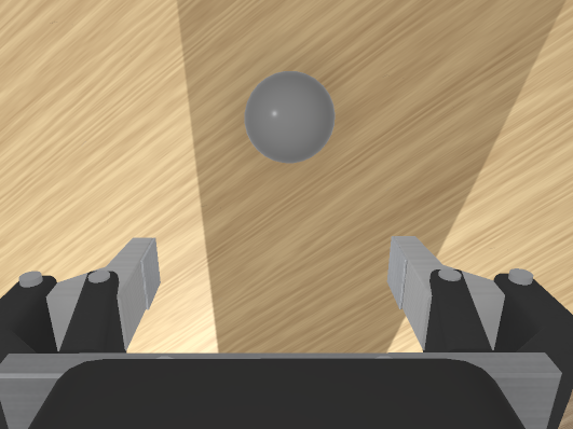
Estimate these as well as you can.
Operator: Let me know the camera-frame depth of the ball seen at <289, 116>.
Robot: From the lens, the ball seen at <289, 116> is about 32.1 centimetres away.
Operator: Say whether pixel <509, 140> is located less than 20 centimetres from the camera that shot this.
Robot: No
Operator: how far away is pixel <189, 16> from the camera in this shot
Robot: Pixel <189, 16> is at a depth of 35.9 centimetres.
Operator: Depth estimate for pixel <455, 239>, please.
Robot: The range from the camera to pixel <455, 239> is 42.9 centimetres.
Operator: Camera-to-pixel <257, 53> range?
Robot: Looking through the camera, pixel <257, 53> is about 37.0 centimetres away.
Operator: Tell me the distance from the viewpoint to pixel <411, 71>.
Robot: The camera is separated from pixel <411, 71> by 37.9 centimetres.
